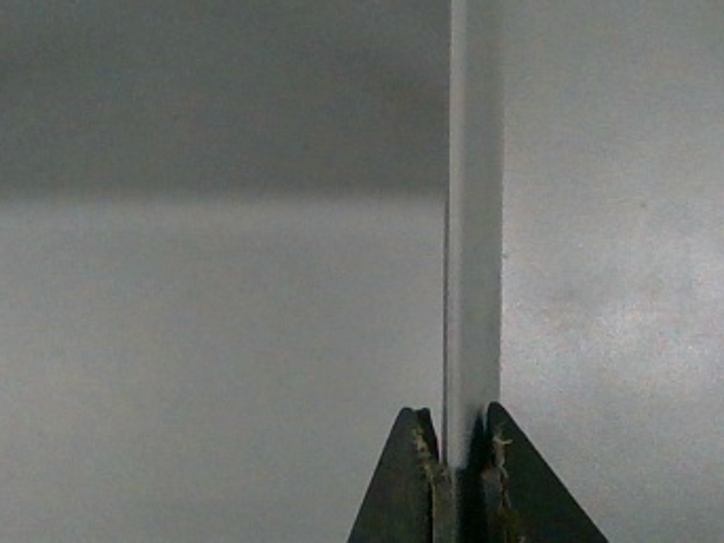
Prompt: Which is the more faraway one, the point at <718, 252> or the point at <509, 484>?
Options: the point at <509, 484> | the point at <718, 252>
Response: the point at <718, 252>

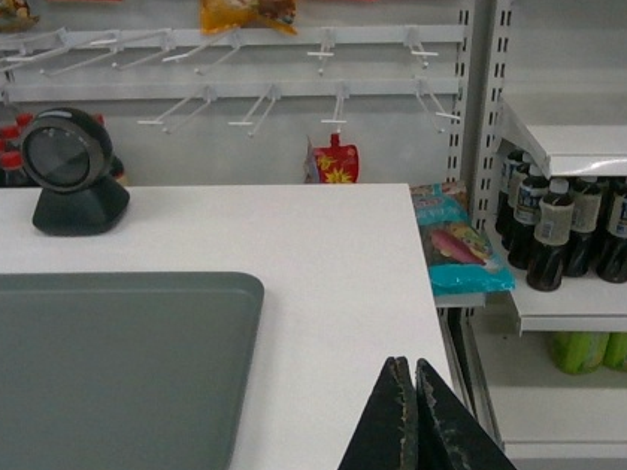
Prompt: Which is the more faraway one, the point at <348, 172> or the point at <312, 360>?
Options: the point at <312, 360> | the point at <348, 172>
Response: the point at <348, 172>

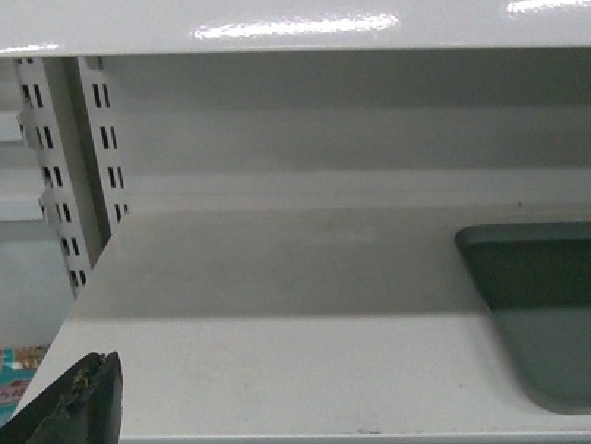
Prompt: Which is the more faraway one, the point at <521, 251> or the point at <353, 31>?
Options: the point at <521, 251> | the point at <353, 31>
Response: the point at <521, 251>

